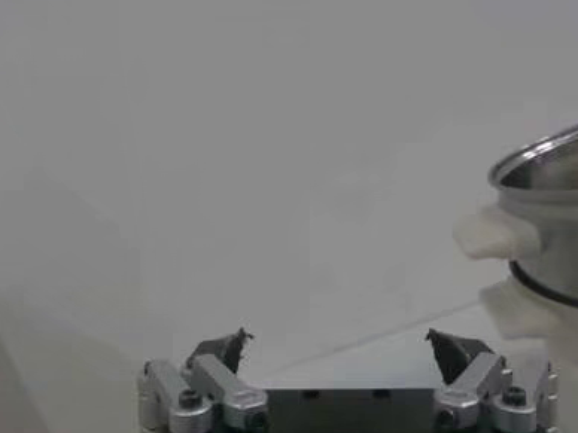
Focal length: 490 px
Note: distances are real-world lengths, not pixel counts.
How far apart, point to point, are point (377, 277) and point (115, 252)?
About 34.2cm, straight-line.

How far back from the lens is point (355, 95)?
61.2cm.

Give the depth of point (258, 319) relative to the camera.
About 65.8cm.

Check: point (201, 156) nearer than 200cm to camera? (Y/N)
Y.

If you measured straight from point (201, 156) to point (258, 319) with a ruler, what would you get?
approx 22.5cm

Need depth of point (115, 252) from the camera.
Depth: 63.3cm.

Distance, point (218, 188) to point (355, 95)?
The distance is about 20.6cm.

